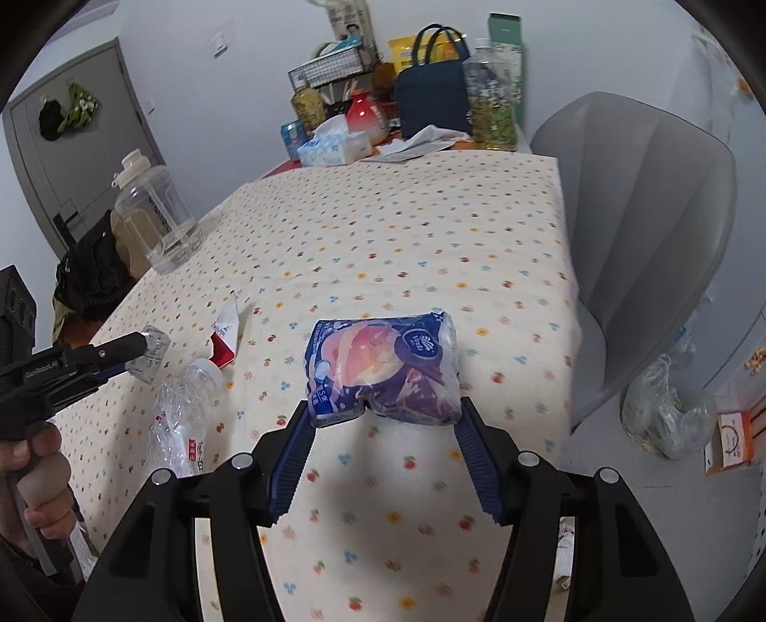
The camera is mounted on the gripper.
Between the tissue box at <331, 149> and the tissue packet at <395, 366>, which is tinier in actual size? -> The tissue packet.
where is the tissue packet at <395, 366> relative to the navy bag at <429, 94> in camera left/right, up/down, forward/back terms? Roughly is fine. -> Left by 91 mm, down by 494 mm and back by 345 mm.
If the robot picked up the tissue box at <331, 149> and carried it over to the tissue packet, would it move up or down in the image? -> Down.
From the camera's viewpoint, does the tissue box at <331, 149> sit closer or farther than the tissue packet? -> Farther.
